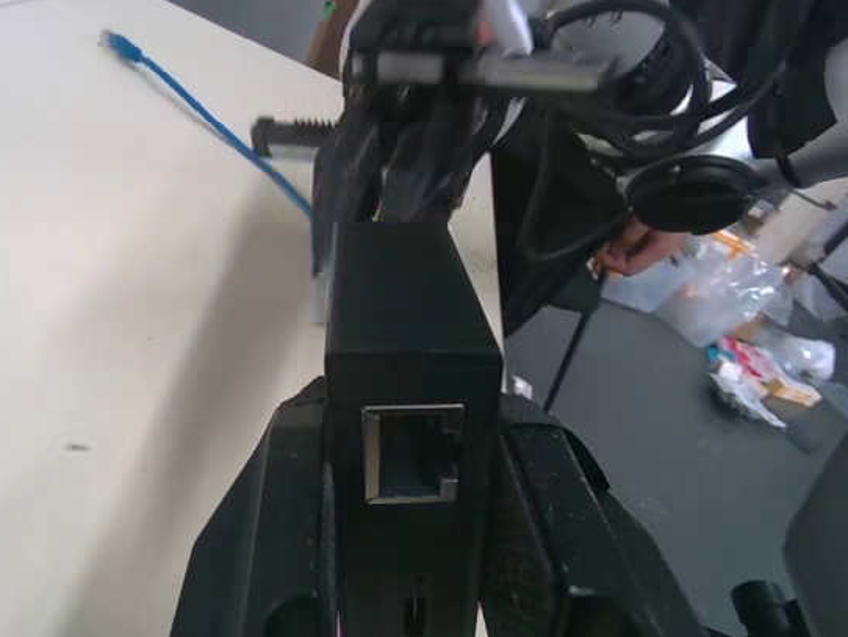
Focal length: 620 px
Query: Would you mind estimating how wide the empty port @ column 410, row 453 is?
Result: 1.1 centimeters
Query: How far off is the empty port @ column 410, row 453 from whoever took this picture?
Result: 7.3 centimeters
